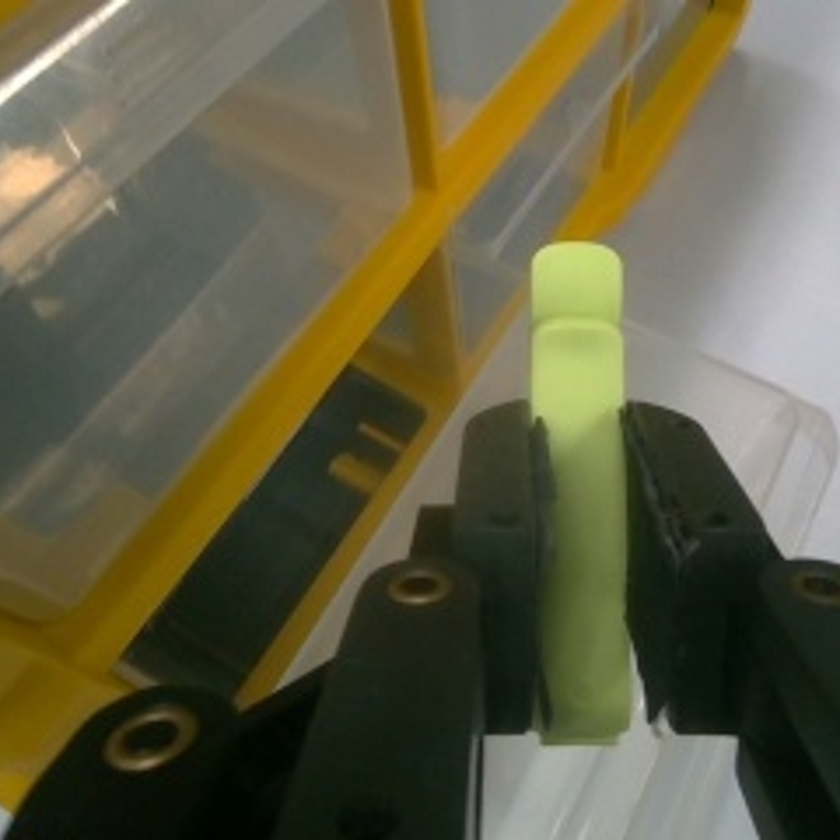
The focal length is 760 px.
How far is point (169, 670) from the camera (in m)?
0.22
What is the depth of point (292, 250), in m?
0.14
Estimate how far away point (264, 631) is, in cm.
23.1
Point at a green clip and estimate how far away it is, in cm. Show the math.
Location: (579, 526)
Endpoints: (574, 242), (585, 743)
Span in the image = √((585 − 574)² + (743 − 242)²) = 501 px
Real span ≈ 5.8 cm
Depth = focal length × real span / span in the image = 760 × 5.8 / 501 = 8.8 cm
